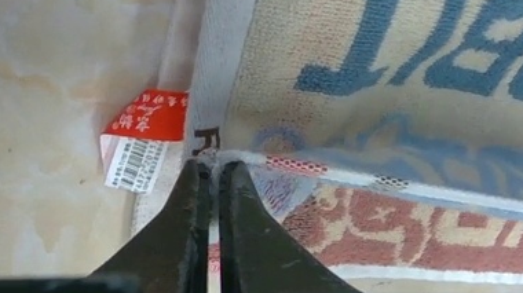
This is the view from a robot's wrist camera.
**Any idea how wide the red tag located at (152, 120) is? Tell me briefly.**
The physical width of the red tag located at (152, 120) comes out to 19 millimetres.

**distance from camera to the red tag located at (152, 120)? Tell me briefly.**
The red tag located at (152, 120) is at a depth of 184 millimetres.

